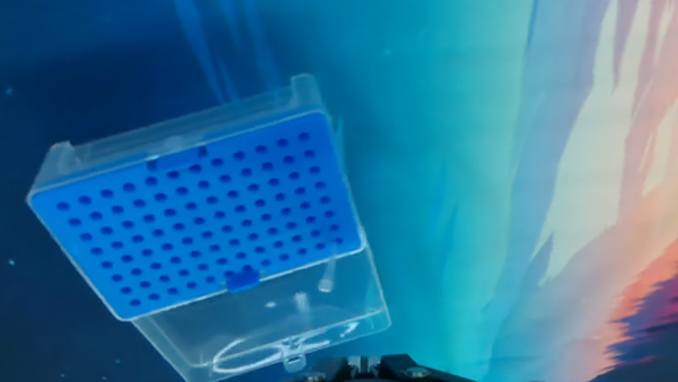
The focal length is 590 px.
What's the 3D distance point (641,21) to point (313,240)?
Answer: 18.6 cm
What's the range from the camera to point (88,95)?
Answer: 25.7 cm
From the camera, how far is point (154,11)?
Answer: 24.1 cm
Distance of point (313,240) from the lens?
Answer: 28.2 cm
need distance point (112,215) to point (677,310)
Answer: 39.3 cm
